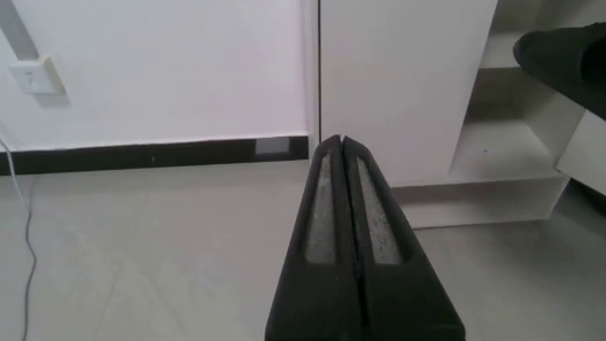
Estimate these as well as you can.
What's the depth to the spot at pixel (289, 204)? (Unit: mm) Approximately 748 millimeters
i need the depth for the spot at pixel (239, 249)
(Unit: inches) Approximately 26.7 inches
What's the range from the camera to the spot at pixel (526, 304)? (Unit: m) Approximately 0.593 meters
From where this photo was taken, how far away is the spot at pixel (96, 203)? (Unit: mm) Approximately 756 millimeters
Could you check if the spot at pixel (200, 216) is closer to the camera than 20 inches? Nope
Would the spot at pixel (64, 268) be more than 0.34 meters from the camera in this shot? Yep
